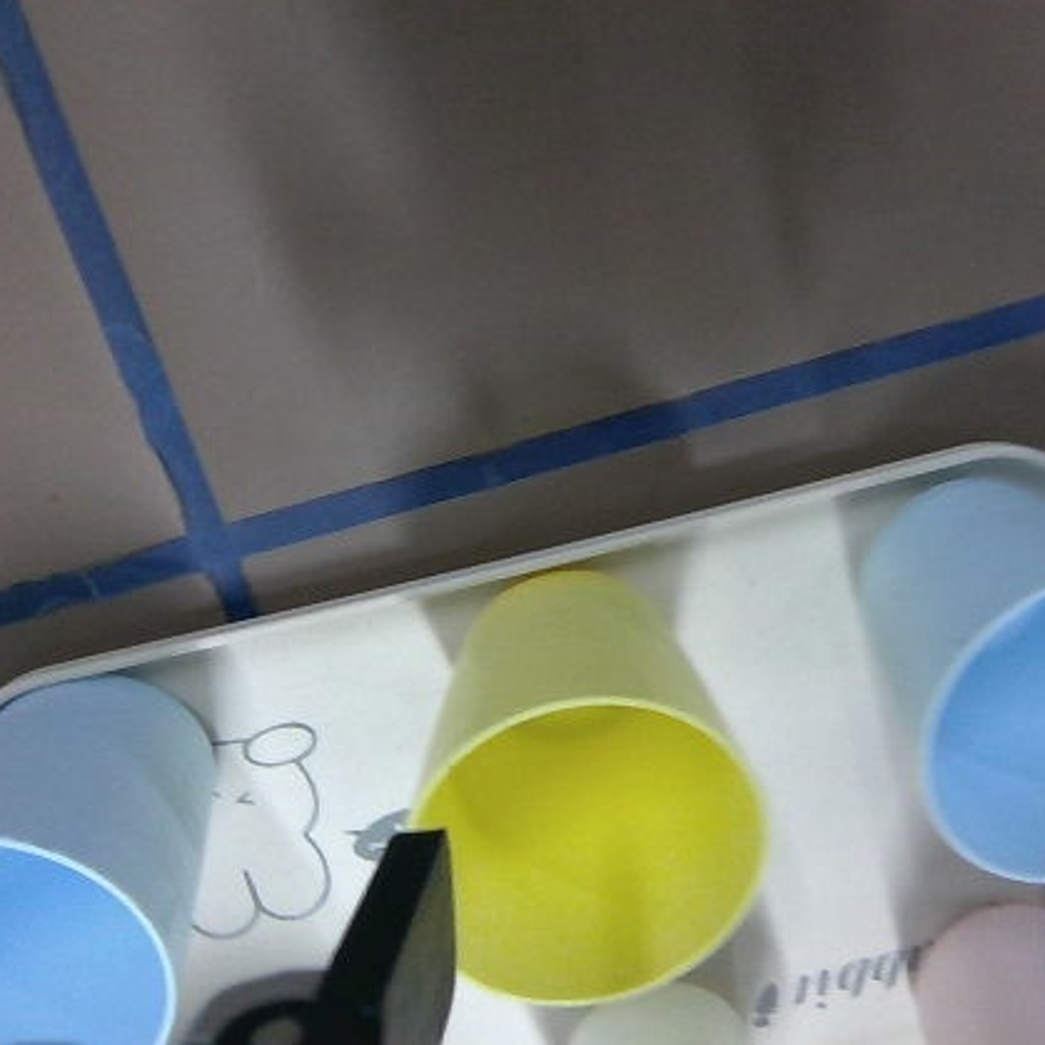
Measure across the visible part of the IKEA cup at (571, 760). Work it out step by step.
Actual size ≈ 9.9 cm
Opposite edges: (516, 585), (643, 989)
Size in the image = sqrt((643 - 516)^2 + (989 - 585)^2) = 423 px
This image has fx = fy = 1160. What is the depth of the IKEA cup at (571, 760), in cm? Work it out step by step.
Depth = focal length * actual size / size in the image = 1160 * 9.9 / 423 = 27.1 cm
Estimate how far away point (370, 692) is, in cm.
30.7
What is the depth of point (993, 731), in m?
0.294
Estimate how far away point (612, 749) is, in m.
0.296
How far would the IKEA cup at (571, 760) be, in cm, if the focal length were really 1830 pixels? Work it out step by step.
Depth = focal length * actual size / size in the image = 1830 * 9.9 / 423 = 42.8 cm
